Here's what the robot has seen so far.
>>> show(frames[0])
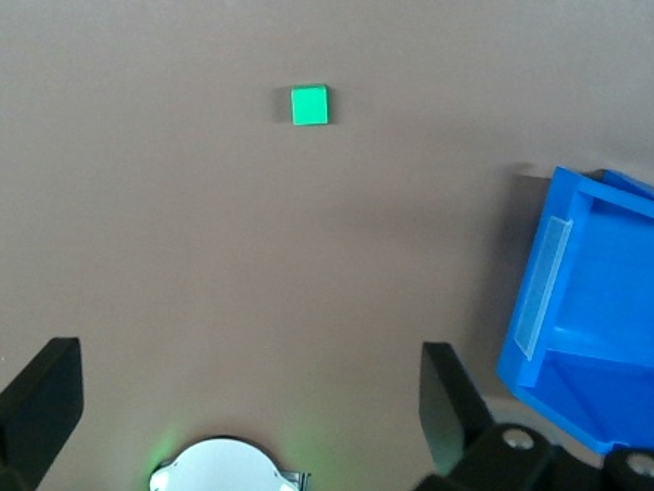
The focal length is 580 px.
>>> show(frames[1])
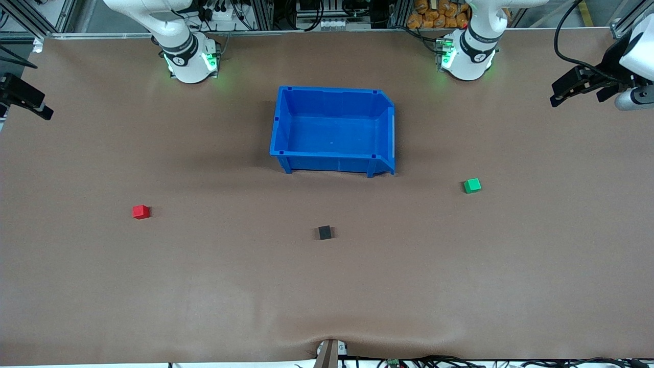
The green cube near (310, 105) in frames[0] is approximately 4.0 cm in width.
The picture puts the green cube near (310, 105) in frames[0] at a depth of 57.1 cm.
